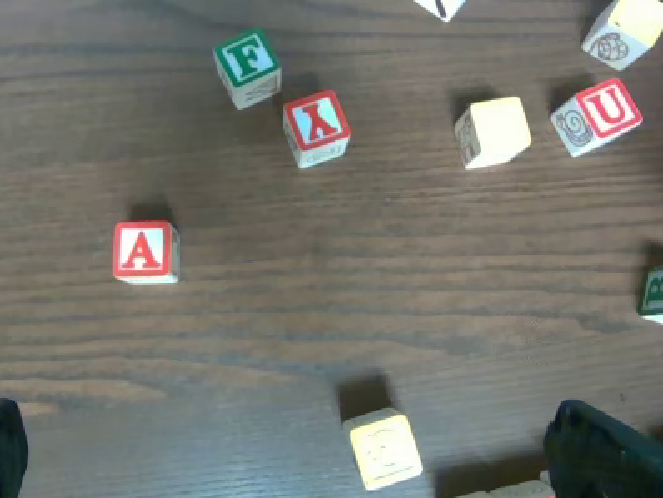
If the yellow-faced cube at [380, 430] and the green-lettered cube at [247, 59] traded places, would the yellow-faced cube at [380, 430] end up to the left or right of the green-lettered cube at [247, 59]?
Left

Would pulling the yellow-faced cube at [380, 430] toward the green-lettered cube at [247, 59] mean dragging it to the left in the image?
Yes

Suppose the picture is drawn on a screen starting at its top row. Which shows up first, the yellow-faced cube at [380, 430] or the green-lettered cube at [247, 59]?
The green-lettered cube

